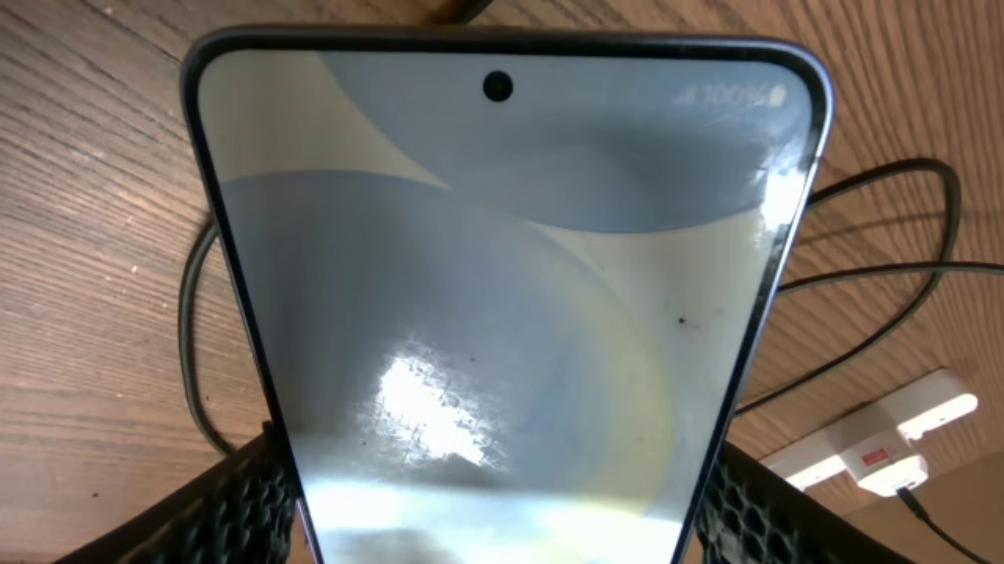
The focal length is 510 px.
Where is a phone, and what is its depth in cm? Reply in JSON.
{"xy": [507, 198], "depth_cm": 6.6}
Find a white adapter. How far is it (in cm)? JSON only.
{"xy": [858, 445], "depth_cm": 40.8}
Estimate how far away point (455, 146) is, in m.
0.06
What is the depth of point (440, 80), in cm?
6.0
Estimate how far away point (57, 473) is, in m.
0.25
